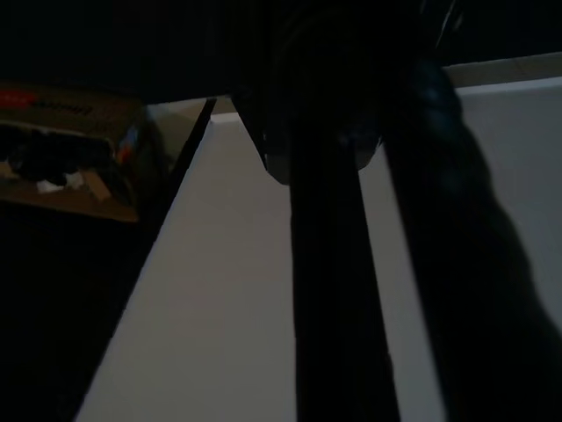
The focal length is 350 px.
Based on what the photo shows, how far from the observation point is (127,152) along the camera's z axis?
0.77 metres

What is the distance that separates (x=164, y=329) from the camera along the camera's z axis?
0.42m

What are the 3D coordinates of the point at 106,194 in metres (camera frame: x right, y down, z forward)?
(-0.437, -0.055, 0.861)

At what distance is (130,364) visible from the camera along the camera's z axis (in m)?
0.40

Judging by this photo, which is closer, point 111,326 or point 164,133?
point 111,326

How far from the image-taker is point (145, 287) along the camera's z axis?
468mm

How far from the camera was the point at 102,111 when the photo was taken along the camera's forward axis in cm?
75.9

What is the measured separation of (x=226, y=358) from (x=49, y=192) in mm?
757

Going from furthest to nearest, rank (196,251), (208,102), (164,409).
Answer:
(208,102) > (196,251) > (164,409)

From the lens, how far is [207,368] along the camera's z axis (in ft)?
1.26

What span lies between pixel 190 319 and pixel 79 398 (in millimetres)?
142

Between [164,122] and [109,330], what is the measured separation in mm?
552

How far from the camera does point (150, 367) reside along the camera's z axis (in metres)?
0.39

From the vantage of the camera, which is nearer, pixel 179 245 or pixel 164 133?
pixel 179 245

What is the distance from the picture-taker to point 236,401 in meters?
0.35

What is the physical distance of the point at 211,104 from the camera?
0.76 m

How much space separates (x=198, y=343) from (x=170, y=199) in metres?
0.27

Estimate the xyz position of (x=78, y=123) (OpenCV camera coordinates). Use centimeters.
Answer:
(-43.1, -19.7, 73.1)

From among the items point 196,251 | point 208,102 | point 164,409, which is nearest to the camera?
point 164,409

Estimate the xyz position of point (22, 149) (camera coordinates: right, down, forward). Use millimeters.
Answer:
(-549, -141, 728)

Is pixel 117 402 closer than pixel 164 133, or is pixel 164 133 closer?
pixel 117 402

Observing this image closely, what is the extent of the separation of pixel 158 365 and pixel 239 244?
0.18 meters

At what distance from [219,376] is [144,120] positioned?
25.53 inches
